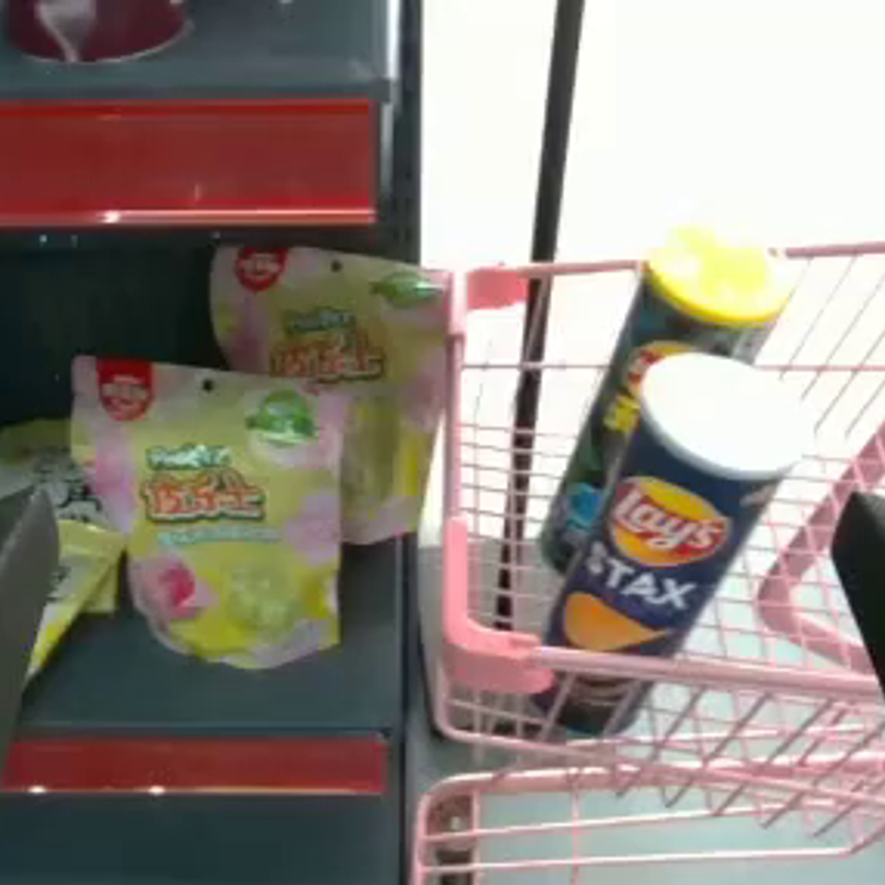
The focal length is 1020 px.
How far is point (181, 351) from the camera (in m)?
0.784
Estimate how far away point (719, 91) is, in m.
2.553
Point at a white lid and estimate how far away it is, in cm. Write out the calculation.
Pixel: (722, 413)
Edge pixels: (642, 389), (810, 445)
Size in the image = √((810 − 642)² + (445 − 389)²) = 177 px
Actual size ≈ 6.8 cm
Distance from the camera = focal length × actual size / size in the image = 1020 × 6.8 / 177 = 39.2 cm
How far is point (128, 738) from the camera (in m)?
0.663
